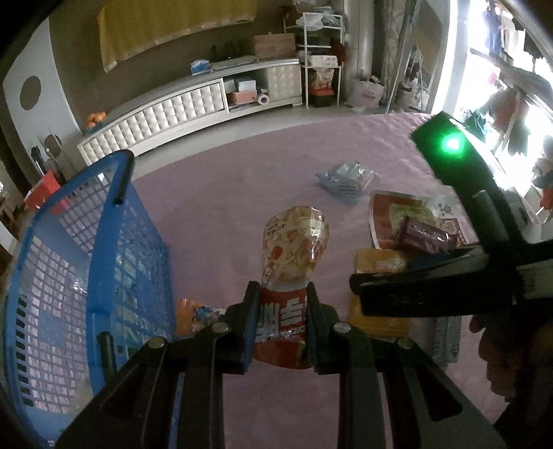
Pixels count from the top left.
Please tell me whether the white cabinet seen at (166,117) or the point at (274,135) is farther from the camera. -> The white cabinet seen at (166,117).
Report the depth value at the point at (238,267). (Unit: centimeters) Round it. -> 20 centimeters.
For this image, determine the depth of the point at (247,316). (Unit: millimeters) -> 84 millimeters.
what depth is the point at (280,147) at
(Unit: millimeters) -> 323 millimeters.
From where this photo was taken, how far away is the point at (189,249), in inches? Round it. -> 9 inches.
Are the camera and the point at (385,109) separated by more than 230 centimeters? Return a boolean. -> False
